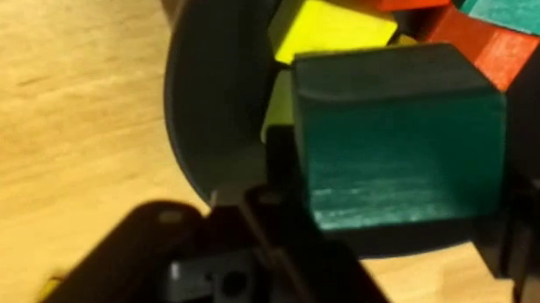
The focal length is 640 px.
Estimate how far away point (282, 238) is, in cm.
10.8
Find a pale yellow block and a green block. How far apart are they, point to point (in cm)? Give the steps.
Pale yellow block: pixel (326, 21), depth ≈ 22.5 cm
Green block: pixel (397, 104), depth ≈ 12.8 cm
Offset across the image ≈ 3.1 cm
Depth offset = 22.5 - 12.8 = 9.7 cm
Distance = √(offset across the image² + depth offset²) = √(3.1² + 9.7²) = 10.2 cm
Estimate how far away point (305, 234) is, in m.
0.11
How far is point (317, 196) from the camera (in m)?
0.13
